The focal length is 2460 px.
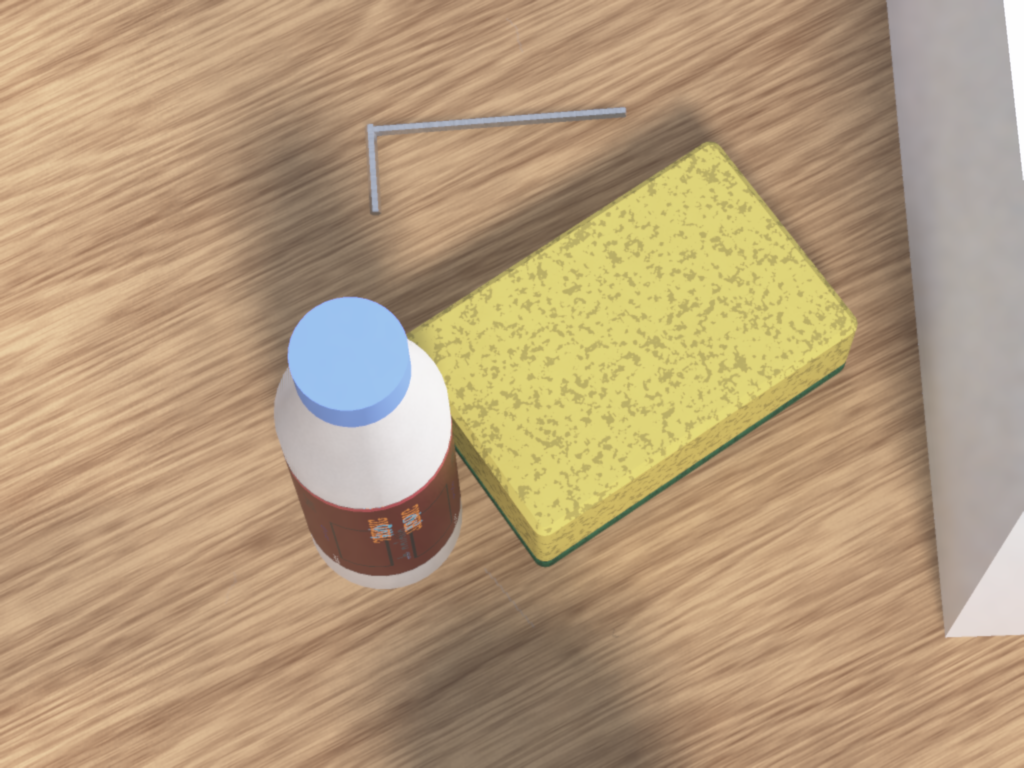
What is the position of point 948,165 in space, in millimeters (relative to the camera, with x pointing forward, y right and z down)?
(693, 123, -62)

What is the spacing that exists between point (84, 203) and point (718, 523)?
0.224 meters

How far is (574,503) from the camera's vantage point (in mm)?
704

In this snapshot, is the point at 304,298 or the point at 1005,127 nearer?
the point at 1005,127

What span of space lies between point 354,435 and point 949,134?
7.64 inches

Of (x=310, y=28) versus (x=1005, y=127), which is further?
(x=310, y=28)

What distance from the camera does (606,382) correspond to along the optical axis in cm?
71.6

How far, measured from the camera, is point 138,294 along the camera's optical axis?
76.8 centimetres

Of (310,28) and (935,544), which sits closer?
(935,544)

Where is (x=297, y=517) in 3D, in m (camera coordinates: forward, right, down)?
(0.742, -0.065, 0.040)

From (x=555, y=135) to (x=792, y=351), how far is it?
0.385 ft

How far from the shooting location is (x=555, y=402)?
71.4 cm

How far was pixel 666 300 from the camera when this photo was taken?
0.724m

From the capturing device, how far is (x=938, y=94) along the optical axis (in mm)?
706

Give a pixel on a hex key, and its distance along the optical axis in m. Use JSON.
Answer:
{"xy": [463, 125], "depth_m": 0.782}

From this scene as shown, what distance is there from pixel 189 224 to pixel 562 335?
133 mm

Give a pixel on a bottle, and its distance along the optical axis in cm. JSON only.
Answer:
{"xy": [369, 445], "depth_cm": 62.8}

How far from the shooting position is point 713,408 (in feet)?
2.338

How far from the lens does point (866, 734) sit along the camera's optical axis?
0.717 m
